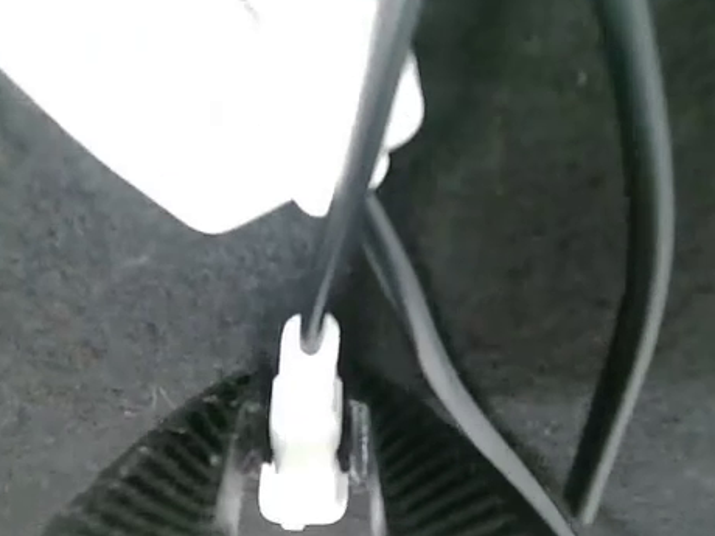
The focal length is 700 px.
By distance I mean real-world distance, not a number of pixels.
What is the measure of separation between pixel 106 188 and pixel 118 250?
0.036 feet

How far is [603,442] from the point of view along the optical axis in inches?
5.06

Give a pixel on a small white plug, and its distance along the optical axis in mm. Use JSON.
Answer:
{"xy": [305, 424], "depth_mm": 112}

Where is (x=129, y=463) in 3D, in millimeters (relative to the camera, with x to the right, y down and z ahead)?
(-32, 28, 100)

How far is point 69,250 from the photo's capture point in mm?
102

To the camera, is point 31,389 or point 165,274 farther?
point 31,389

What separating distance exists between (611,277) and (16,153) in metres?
0.08

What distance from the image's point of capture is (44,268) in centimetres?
10.4

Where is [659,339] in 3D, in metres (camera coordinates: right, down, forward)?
(0.046, 0.011, 0.109)

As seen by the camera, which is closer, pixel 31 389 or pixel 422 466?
pixel 422 466

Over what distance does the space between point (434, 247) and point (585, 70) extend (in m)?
0.03

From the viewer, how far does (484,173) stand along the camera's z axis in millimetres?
89

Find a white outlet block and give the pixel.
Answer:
(159, 67)

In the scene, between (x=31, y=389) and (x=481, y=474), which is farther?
(x=31, y=389)

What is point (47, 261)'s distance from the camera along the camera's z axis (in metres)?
0.10

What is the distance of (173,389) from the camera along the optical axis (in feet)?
0.41

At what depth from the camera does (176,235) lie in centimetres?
9.9

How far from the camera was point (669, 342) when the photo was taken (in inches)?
4.30
